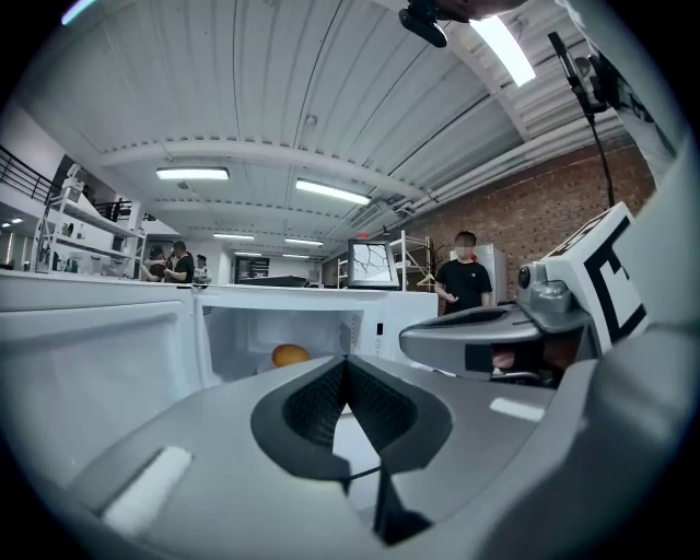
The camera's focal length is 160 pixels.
When the surface at [211, 187] and the food located at [291, 354] are compared by distance to the camera, the closer is the food located at [291, 354].
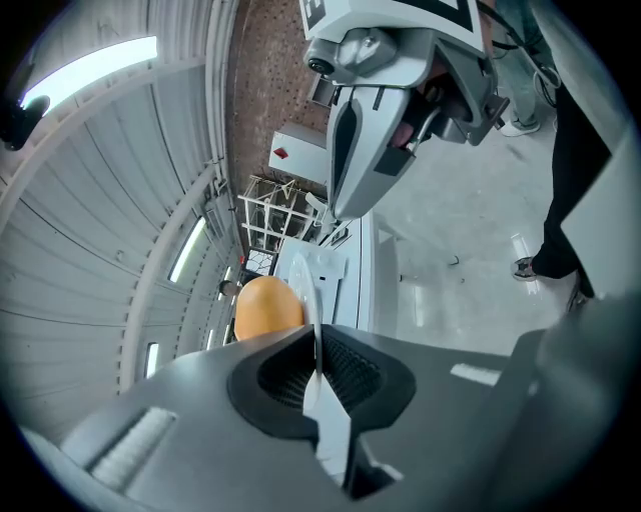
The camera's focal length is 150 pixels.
When the bun located at [267, 309] and the surface at [364, 275] are compared by distance to the camera, the closer is the bun located at [267, 309].
